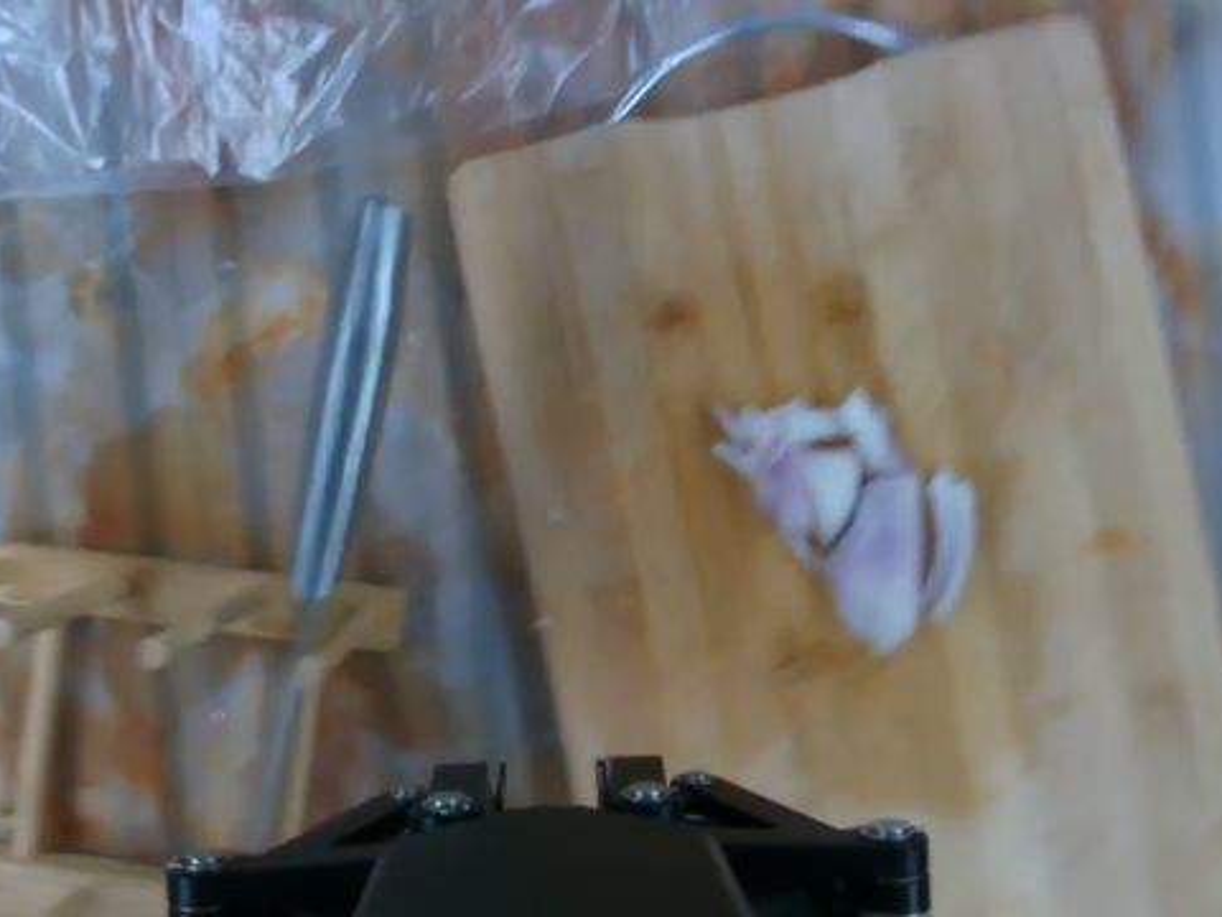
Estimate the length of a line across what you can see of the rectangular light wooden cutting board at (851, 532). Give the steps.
Actual size ≈ 23.5 cm
Edges: (539, 600), (1184, 461)
Apparent size = √((1184 − 539)² + (600 − 461)²) = 660 px
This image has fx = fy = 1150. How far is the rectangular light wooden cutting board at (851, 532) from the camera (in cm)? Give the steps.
Depth = focal length × actual size / apparent size = 1150 × 23.5 / 660 = 40.9 cm
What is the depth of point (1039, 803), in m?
0.415
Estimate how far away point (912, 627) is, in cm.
40.3
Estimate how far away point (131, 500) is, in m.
0.431
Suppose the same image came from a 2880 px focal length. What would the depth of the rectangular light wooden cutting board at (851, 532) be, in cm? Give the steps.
Depth = focal length × actual size / apparent size = 2880 × 23.5 / 660 = 102.5 cm
